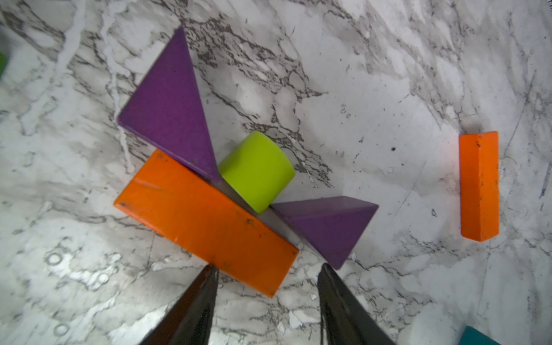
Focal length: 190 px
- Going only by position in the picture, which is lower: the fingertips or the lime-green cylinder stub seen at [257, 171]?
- the fingertips
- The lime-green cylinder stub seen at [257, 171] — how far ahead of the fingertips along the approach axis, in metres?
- 0.023 m
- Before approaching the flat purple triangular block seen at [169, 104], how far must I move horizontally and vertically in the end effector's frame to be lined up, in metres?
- left: 0.038 m / up: 0.075 m
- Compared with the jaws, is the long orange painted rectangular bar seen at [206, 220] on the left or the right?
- left
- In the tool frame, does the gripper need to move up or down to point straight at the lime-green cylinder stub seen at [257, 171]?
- up
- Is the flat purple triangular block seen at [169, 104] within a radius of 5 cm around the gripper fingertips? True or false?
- false
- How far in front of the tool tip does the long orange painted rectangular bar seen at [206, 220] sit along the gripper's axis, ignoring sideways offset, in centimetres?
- 0.8 cm
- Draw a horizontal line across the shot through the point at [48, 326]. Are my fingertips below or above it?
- above
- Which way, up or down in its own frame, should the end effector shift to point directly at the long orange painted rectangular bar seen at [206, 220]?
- up
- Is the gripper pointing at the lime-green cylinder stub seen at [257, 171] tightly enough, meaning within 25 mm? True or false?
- false
